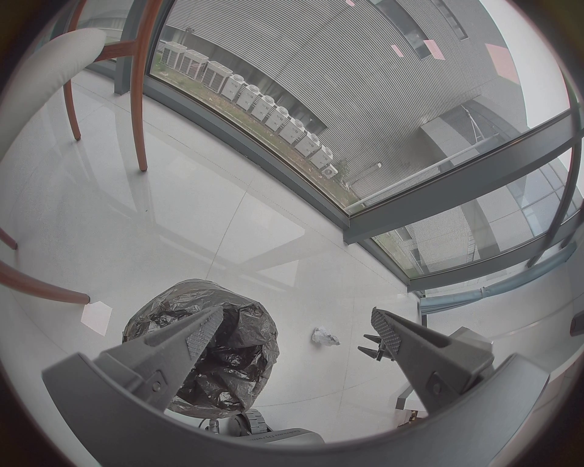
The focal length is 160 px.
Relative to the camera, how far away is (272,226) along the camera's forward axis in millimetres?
648

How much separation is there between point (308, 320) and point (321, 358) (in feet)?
0.639

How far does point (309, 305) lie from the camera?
25.43 inches

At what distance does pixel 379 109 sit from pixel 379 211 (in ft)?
1.671

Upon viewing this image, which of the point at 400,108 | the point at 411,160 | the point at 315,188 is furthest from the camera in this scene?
the point at 315,188

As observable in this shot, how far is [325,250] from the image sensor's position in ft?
2.690

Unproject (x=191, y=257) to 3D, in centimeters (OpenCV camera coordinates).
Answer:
(-29.1, 6.5, 40.9)

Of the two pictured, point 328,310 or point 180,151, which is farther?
point 328,310

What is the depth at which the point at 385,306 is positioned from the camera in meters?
1.088

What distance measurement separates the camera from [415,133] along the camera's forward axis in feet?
1.493

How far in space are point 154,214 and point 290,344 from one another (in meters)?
0.637

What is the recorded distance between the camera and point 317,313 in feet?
2.151

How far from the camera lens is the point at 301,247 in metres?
0.718

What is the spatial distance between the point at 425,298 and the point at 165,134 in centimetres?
317.0

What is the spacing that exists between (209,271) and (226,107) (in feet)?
2.238

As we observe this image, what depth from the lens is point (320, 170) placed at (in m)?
0.793

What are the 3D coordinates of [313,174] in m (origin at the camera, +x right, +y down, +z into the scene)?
(0.117, -0.319, 0.807)

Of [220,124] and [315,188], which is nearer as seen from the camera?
[220,124]

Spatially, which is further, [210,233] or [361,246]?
[361,246]

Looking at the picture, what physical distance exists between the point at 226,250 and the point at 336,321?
615 millimetres

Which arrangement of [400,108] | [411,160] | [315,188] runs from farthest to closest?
[315,188]
[411,160]
[400,108]

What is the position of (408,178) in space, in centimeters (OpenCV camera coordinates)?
(56.7, -27.2, 63.5)

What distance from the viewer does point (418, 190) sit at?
61.7 centimetres
